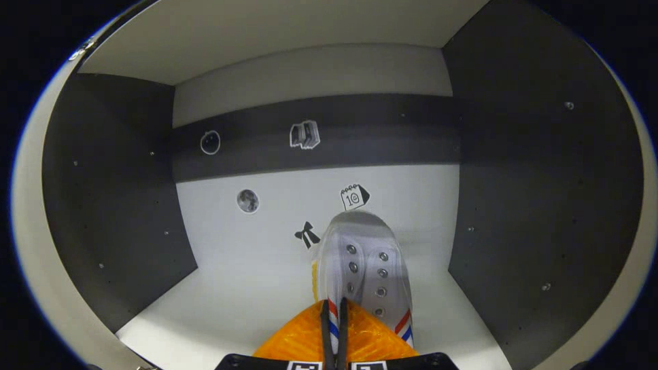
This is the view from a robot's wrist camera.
For this image, determine the depth of point (300, 180). Report lengths in cm.
=> I'd say 31.1 centimeters.
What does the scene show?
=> A gripper with orange fingers reaches into a box-like space with a pale back panel crossed by a dark band and dark side panels. A pale shoe is at the gripper's fingers. Several small pictures are on the back panel.
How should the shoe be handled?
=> Grip it gently but firmly.
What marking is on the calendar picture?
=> It has the number 10 on it.
in the picture how much farther away point (206, 178) is than point (436, 285)
Report lengths in cm.
=> Around 4.9 centimeters, I think.
how about the white shoe at (363, 259), is it farther than 8.8 centimeters from the camera
Return a boolean.
=> true
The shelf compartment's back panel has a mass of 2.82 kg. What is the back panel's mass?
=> The back panel's mass is 2.82 kg.
